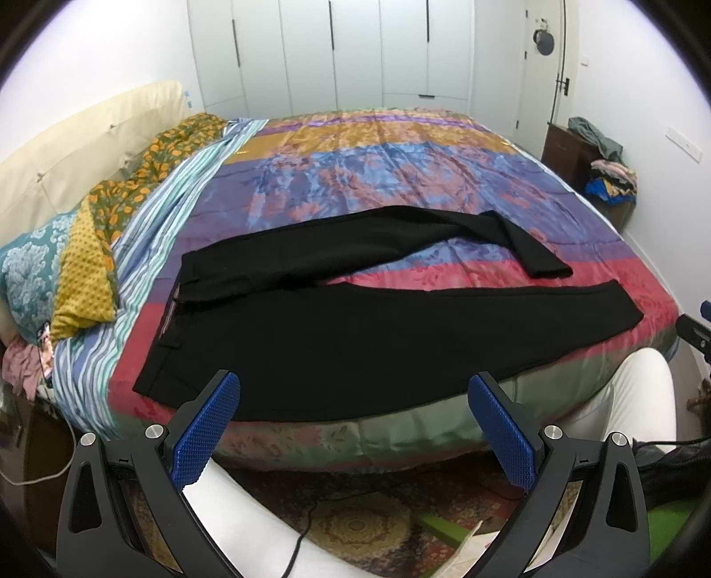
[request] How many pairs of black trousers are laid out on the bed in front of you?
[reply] There is one pair of black trousers on the bed.
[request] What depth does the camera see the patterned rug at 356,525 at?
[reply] 53.1 cm
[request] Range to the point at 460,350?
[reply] 35.0 cm
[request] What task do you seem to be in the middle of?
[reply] I seem to be folding a pair of black trousers on a bed.
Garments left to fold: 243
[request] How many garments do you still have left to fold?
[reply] I have 243 garments left to fold.
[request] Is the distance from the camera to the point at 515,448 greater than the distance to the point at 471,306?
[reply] no
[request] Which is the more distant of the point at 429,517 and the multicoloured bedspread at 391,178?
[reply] the multicoloured bedspread at 391,178
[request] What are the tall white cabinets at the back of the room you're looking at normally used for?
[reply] They are normally used for storing clothes and other belongings.
